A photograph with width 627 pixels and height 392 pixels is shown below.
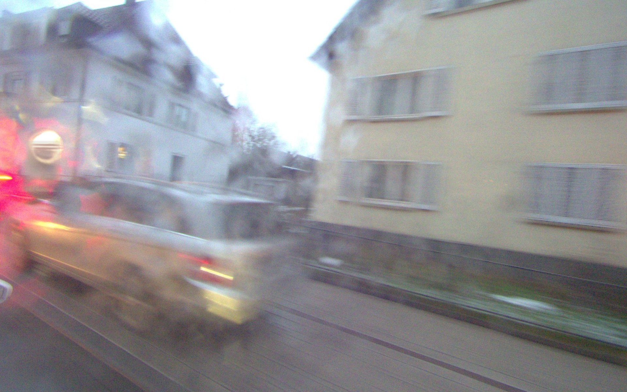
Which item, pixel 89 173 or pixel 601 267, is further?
pixel 89 173

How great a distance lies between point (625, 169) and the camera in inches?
255

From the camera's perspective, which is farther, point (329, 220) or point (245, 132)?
point (329, 220)

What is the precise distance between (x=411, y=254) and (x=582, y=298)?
3.20 metres

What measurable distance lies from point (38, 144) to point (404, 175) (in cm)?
2078

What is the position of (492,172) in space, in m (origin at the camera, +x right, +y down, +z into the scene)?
(4.30, -0.75, 7.80)

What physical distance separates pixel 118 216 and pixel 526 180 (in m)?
8.00

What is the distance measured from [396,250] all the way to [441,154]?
2.73 m

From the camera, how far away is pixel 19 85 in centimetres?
1922

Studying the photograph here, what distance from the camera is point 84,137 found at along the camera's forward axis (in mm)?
16704

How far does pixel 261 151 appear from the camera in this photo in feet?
121

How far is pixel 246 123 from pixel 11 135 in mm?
21241

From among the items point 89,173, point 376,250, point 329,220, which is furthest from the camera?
point 89,173

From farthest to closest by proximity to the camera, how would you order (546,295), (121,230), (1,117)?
(1,117)
(546,295)
(121,230)

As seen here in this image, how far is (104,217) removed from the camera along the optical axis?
346 cm

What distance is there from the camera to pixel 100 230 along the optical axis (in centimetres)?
340

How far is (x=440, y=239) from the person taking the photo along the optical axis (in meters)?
8.38

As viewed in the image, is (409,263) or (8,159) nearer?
(409,263)

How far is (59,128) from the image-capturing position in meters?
17.3

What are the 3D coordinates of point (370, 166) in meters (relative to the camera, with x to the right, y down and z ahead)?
(1.73, -1.16, 10.13)

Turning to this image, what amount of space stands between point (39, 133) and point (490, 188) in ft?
74.6

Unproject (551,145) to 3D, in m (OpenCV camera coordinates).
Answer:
(5.27, -1.27, 7.18)

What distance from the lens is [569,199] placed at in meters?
6.95
